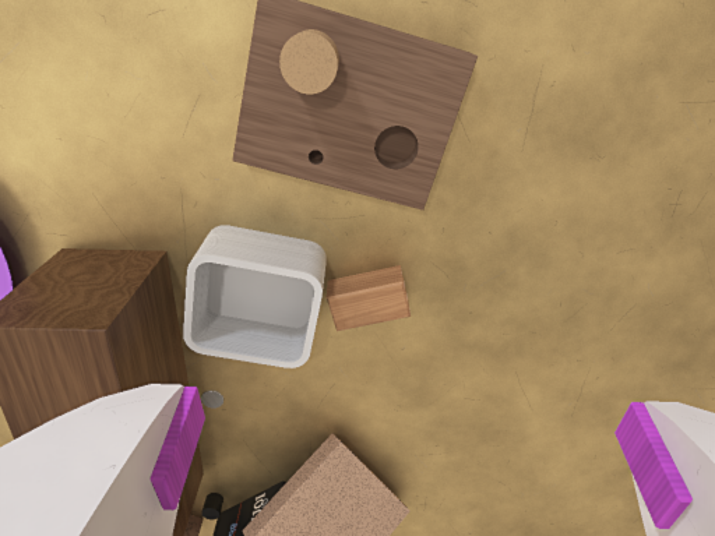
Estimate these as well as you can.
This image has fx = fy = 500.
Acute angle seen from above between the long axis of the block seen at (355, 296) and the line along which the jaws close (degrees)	15 deg
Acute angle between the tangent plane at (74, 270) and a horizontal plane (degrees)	90 deg
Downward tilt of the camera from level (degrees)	62 deg
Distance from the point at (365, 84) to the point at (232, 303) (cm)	19 cm
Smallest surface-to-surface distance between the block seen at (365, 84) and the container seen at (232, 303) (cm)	5 cm
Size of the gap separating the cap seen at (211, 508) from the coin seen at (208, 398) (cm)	11 cm
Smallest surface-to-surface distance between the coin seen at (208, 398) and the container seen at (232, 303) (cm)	8 cm
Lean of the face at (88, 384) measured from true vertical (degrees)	90 deg
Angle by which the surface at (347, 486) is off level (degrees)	32 deg
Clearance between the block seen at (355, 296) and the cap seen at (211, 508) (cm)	24 cm
